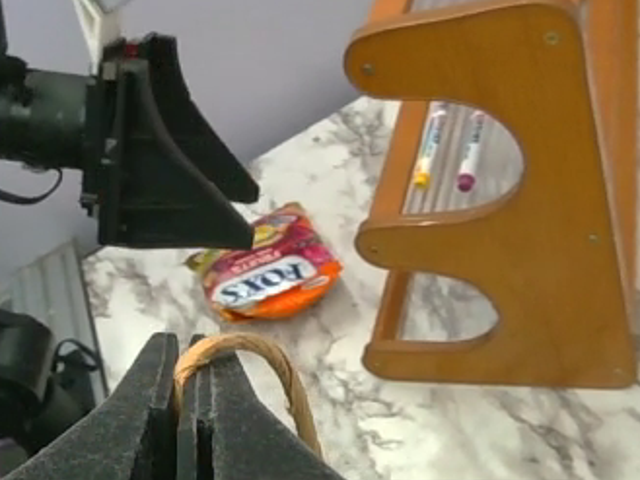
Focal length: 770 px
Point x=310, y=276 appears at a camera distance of 66.2 centimetres.
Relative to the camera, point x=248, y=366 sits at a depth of 66.9 centimetres.
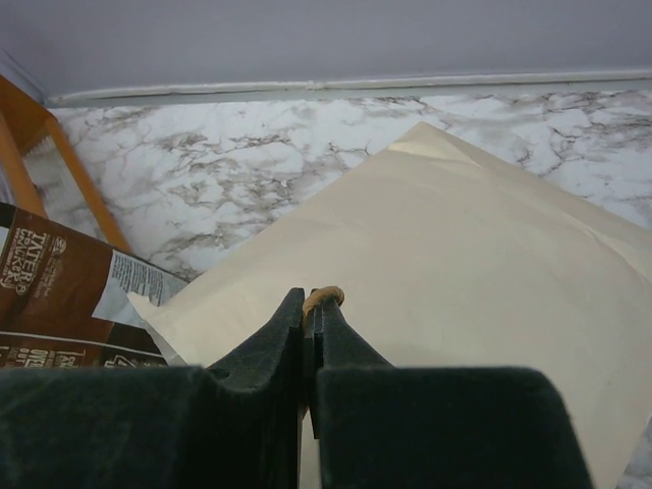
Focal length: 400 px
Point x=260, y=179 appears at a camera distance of 56.1 centimetres.
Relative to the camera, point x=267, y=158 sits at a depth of 57.3 centimetres.
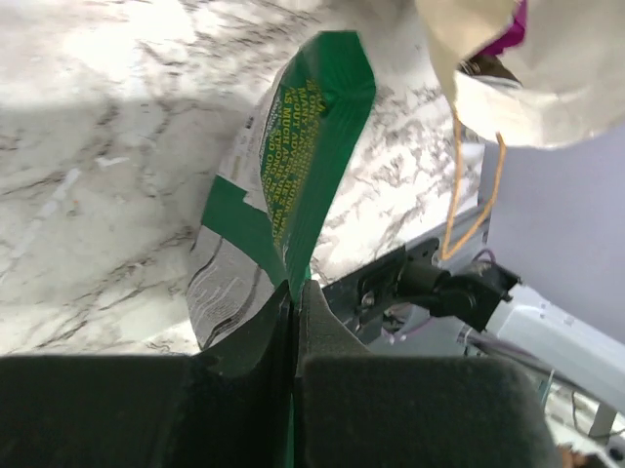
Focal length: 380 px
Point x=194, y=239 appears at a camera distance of 30.3 centimetres.
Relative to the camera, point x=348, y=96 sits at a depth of 10.5 centimetres.
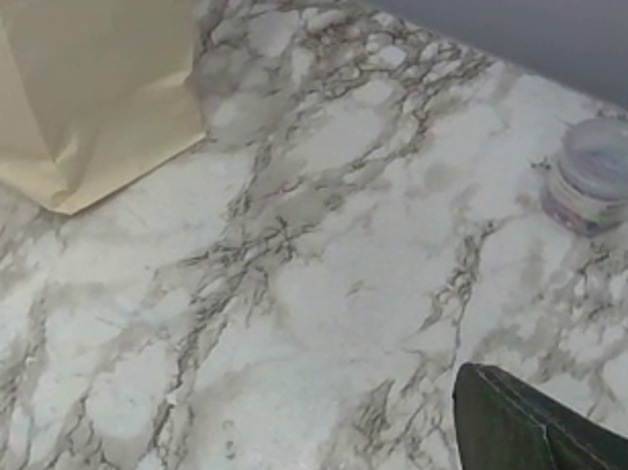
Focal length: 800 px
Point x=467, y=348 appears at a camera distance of 49.6 centimetres.
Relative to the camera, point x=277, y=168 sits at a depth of 57.2 centimetres.
